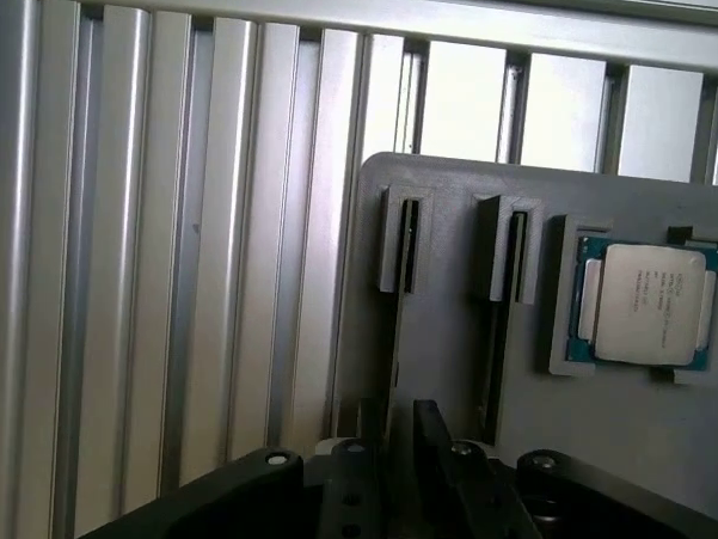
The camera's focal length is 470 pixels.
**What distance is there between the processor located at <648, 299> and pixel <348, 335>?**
~4.3 inches.

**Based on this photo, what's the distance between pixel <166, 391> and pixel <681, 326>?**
~7.6 inches.

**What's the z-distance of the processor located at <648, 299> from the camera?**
~6.5 inches.

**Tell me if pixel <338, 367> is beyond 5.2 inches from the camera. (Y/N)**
Y.

